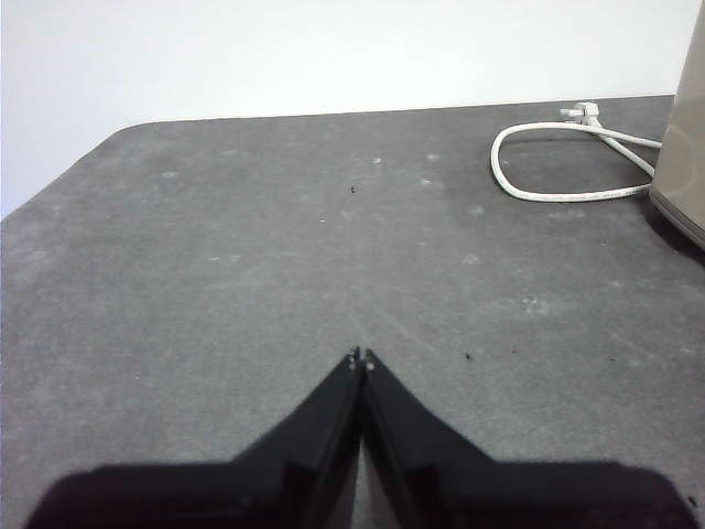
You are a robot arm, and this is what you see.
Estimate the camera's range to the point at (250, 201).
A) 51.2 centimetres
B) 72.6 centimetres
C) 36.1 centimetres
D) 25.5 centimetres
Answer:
A
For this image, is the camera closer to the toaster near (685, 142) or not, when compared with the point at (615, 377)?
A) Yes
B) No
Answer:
B
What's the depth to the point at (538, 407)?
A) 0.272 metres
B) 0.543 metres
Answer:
A
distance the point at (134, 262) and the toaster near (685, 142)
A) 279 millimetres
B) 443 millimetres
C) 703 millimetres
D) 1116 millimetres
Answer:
B
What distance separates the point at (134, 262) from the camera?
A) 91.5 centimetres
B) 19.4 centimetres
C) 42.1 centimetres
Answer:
C
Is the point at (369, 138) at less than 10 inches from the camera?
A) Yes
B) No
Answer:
B
